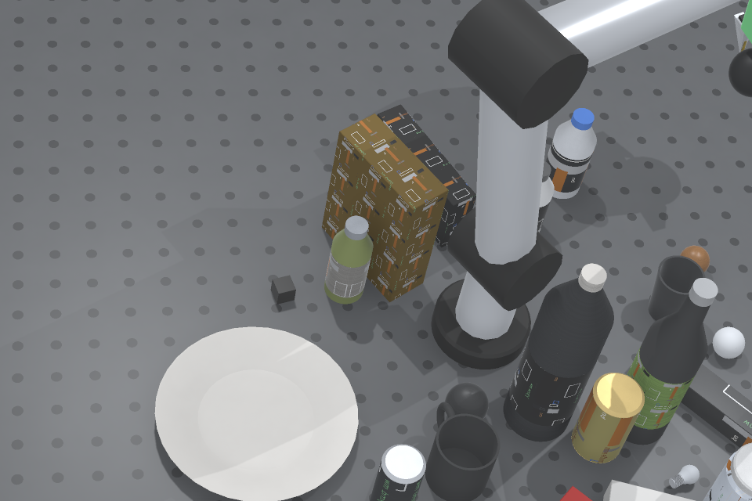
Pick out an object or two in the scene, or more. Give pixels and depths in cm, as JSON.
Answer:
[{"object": "ball", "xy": [728, 342], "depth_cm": 219.5}, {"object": "cube", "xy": [283, 290], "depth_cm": 216.1}]

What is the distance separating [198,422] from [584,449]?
0.49 m

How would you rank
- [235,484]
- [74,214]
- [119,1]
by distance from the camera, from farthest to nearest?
[119,1]
[74,214]
[235,484]

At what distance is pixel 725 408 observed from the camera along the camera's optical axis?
6.986 feet

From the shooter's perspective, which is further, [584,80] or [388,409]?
[584,80]

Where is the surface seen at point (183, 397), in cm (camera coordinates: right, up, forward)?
(-24.3, -18.6, 205.8)

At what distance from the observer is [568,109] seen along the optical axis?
2.46m

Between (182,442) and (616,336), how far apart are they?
618 millimetres

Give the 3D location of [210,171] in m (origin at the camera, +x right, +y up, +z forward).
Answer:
(-0.234, 0.112, 2.298)

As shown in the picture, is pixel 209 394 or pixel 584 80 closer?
pixel 209 394

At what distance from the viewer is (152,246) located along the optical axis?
7.236 ft

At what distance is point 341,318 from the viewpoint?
2177 mm

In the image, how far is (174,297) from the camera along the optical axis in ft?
7.09

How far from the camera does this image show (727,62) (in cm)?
257.5

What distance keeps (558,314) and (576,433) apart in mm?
234

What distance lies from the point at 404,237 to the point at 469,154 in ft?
1.09

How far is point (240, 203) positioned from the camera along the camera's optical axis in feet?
7.45

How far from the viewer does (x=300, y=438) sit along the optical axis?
2.05 metres
